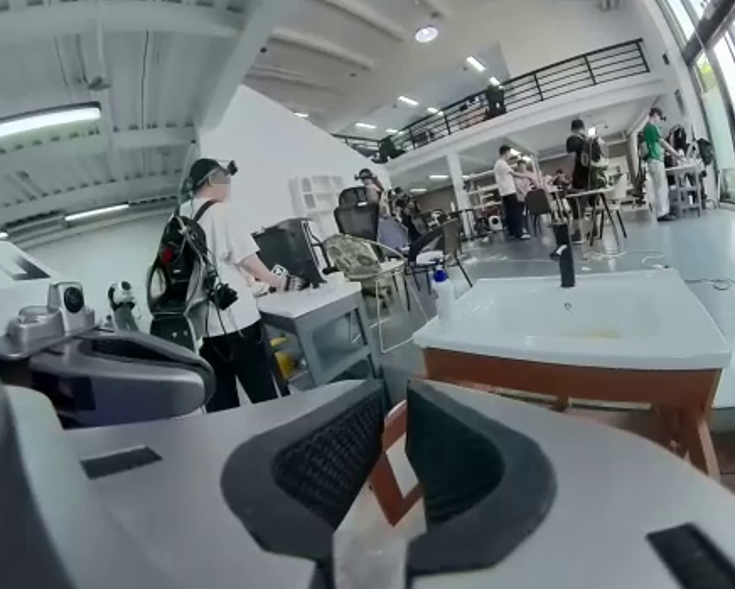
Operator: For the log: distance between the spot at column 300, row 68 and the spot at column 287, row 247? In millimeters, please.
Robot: About 5833 mm apart.
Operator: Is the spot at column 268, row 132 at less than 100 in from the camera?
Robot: nope
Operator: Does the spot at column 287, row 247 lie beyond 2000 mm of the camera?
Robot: yep
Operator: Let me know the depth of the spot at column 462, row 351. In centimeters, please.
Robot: Around 51.4 cm.
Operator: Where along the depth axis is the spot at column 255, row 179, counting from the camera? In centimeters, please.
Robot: That's 333.0 cm.
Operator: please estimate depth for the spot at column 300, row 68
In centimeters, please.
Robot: Approximately 508.9 cm.
